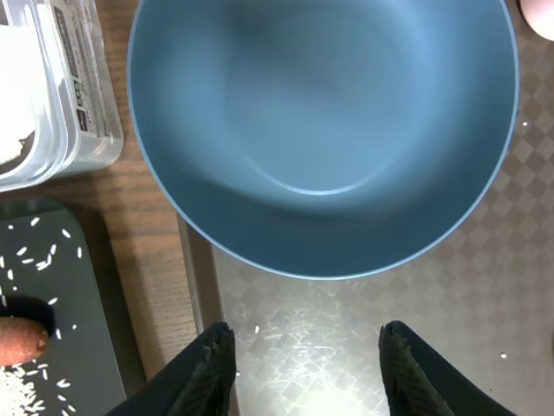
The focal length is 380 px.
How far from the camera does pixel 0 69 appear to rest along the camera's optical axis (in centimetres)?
21.0

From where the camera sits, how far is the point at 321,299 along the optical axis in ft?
0.824

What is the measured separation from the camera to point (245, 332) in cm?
25.3

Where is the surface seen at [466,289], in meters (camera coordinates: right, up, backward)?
(0.132, -0.057, -0.251)

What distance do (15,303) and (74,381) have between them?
63 millimetres

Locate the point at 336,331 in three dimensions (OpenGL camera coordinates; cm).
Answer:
(4.1, -8.4, -25.3)

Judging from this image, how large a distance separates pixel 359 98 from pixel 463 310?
6.38 inches

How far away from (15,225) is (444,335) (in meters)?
0.291

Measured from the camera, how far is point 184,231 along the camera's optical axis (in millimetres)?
247

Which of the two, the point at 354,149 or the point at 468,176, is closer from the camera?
the point at 468,176

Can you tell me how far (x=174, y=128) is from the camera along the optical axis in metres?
0.211

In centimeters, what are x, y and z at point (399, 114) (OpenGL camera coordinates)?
(8.0, 6.0, -23.8)

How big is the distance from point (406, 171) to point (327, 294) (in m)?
0.097

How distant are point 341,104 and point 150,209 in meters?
0.140

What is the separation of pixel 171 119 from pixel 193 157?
0.024 meters

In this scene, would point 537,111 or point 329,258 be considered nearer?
point 329,258

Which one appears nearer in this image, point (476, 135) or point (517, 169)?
point (476, 135)

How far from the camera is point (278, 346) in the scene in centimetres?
25.4

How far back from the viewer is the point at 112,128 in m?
0.217

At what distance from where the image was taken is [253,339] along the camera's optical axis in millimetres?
253

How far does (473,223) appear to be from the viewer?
0.810ft
